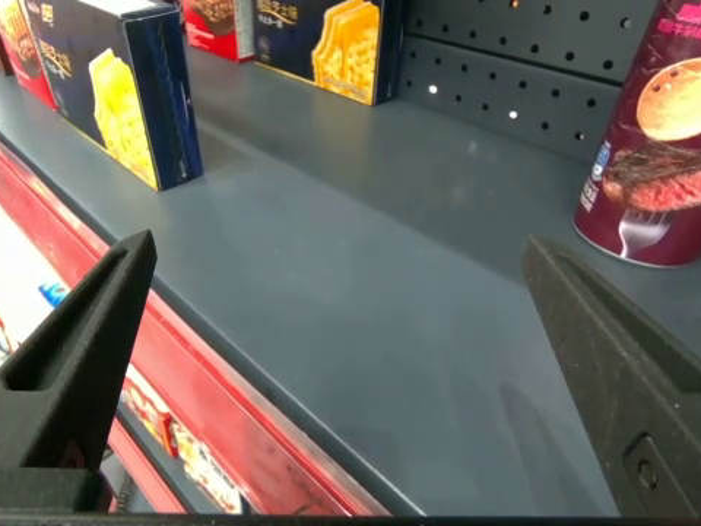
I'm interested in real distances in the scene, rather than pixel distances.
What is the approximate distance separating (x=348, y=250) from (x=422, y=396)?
101 mm

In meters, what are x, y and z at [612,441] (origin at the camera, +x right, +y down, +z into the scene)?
(0.049, 0.034, 0.094)

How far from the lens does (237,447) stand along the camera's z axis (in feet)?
0.689

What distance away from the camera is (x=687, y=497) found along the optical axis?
76 mm

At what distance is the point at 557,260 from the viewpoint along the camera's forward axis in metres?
0.116

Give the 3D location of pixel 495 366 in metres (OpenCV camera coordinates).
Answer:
(0.067, 0.048, 0.229)

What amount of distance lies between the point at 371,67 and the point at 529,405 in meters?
0.313

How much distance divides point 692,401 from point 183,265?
23.0 centimetres

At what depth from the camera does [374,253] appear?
0.282 m

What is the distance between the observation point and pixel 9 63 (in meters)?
0.448

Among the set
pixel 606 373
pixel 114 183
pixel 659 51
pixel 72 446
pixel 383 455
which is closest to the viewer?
pixel 72 446

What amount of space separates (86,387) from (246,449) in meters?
0.139

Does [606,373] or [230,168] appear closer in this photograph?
[606,373]

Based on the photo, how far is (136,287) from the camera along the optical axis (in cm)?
10.8

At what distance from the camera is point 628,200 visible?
0.954 ft

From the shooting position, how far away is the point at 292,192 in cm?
32.2

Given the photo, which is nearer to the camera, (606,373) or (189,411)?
(606,373)

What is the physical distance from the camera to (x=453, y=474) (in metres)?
0.187

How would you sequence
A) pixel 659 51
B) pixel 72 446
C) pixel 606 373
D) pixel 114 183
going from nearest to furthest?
pixel 72 446, pixel 606 373, pixel 659 51, pixel 114 183

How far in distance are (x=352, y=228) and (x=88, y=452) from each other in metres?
0.230

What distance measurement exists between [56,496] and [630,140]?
0.305 metres

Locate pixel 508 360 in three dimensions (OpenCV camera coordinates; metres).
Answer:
(0.074, 0.046, 0.233)

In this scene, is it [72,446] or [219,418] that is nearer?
[72,446]
